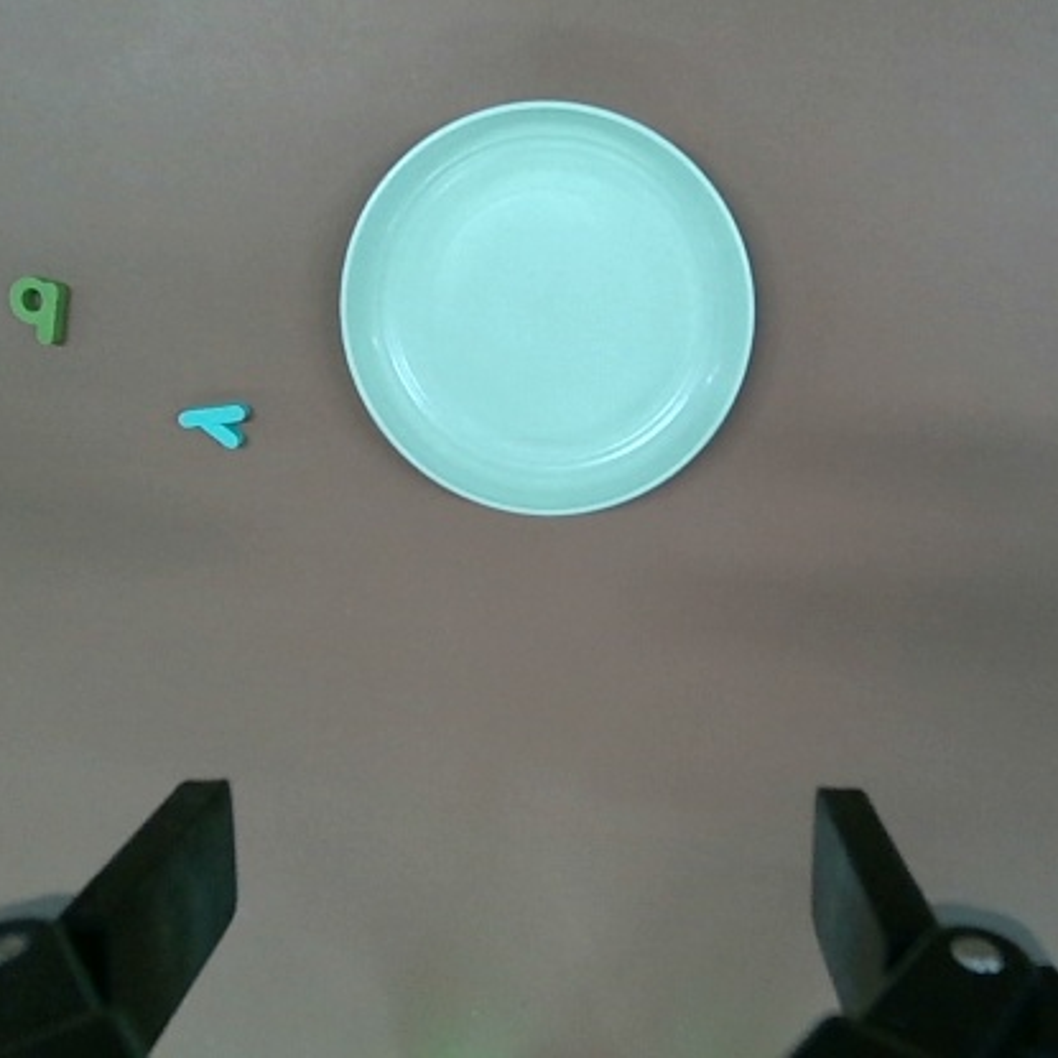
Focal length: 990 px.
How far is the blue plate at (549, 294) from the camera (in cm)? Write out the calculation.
True span ≈ 19.7 cm
Edges: (342, 308), (753, 308)
Span in pixels = 753 − 342 = 411 px
Depth = focal length × true span / span in pixels = 990 × 19.7 / 411 = 47.5 cm
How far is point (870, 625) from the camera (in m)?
0.541
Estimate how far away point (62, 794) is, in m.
0.579
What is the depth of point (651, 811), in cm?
57.5
